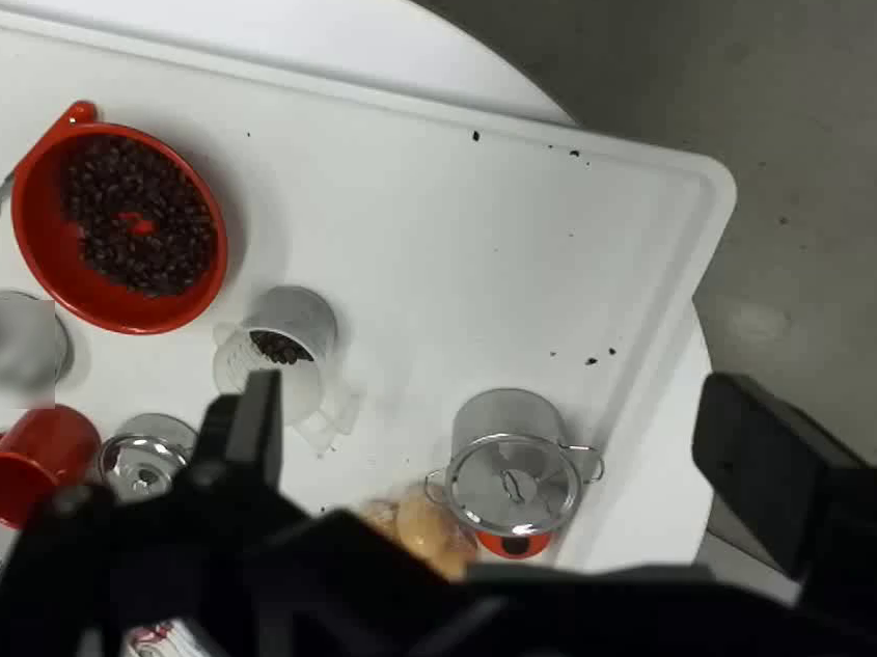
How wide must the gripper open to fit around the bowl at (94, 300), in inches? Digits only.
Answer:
6.6
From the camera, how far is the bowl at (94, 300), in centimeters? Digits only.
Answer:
60.4
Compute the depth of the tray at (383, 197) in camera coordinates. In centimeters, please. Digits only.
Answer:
56.0
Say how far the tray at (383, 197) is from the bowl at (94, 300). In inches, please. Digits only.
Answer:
9.5
